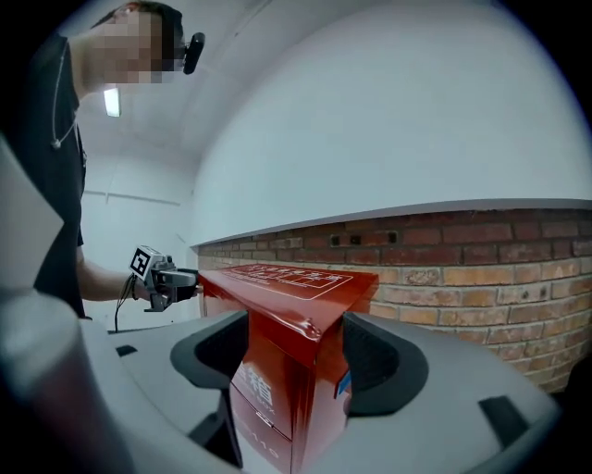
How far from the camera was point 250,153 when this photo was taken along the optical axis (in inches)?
28.82

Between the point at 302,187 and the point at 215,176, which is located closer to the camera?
the point at 302,187

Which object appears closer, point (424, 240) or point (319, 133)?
point (424, 240)

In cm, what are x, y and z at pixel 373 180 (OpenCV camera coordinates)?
(18.6, -14.0, 30.2)

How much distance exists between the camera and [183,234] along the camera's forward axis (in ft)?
6.024

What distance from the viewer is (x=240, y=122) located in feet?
3.093

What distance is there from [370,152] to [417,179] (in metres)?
0.138

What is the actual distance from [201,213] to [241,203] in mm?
1063

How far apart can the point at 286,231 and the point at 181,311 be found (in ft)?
7.469

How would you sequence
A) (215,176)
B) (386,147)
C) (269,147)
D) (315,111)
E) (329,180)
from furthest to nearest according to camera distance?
(215,176) → (269,147) → (315,111) → (329,180) → (386,147)

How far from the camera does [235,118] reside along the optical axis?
3.527ft

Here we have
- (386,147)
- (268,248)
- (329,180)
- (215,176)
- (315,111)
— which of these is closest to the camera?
(386,147)

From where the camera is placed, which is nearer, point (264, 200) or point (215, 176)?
point (264, 200)

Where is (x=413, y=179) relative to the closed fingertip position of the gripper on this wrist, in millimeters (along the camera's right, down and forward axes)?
(262, -181, 135)

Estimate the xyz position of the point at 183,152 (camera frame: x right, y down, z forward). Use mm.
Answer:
(-2000, -1508, 1846)

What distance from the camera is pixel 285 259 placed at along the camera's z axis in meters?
0.658

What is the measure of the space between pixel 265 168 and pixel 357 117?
0.431m

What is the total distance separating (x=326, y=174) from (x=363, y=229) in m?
0.212

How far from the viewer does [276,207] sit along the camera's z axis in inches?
20.73

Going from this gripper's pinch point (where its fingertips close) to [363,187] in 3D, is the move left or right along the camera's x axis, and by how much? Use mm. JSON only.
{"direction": "right", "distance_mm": 172}

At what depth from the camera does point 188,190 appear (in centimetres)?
192.8

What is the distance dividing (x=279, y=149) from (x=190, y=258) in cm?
216.9

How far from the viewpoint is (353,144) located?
1.104ft

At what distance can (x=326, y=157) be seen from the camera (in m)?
0.395

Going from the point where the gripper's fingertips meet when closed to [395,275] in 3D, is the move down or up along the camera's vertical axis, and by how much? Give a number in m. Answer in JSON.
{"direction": "down", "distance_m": 0.060}

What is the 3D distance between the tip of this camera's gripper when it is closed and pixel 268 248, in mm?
656

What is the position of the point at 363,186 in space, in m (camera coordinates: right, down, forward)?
(0.167, -0.126, 0.317)
